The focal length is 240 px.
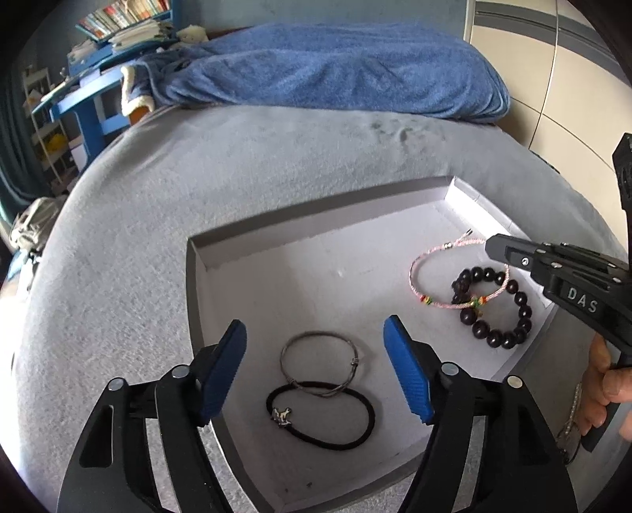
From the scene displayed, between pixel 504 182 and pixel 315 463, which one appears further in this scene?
pixel 504 182

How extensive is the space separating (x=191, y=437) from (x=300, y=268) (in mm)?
154

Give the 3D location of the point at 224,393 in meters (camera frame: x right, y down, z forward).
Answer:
(-0.035, 0.051, 0.078)

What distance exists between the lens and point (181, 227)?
0.223 metres

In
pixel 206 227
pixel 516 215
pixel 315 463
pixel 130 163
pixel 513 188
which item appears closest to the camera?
pixel 315 463

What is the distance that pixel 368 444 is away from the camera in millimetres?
106

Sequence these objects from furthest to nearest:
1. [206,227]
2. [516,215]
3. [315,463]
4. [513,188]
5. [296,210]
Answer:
[513,188] > [516,215] > [206,227] > [296,210] > [315,463]

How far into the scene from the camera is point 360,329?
0.158 meters

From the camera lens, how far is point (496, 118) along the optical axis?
24.07 inches

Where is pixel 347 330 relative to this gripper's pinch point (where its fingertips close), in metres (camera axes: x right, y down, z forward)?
(0.021, 0.012, 0.028)

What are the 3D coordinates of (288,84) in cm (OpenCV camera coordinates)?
(-8.3, -51.9, 57.4)

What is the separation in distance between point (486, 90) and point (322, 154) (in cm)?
75.7

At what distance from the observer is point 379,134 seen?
412 mm

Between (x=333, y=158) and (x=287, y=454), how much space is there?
1.113ft

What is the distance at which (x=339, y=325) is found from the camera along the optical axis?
16.0cm

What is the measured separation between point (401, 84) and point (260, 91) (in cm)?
44.4

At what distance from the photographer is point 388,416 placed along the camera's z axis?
0.118m

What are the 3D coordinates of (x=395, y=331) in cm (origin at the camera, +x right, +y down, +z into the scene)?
(3.4, 3.1, 9.8)

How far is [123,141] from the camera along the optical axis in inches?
13.45

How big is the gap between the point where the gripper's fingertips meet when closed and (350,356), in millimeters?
38

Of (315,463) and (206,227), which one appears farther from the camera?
(206,227)

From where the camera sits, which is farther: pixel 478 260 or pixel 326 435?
pixel 478 260

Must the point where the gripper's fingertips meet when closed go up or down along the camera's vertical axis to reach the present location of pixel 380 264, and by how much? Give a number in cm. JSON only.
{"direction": "up", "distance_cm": 3.2}

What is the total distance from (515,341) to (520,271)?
3.97 inches

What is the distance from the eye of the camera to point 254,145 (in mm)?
357

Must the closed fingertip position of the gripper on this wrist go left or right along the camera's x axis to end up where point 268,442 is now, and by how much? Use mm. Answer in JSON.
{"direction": "left", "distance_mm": 27}

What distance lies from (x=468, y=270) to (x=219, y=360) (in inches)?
7.60
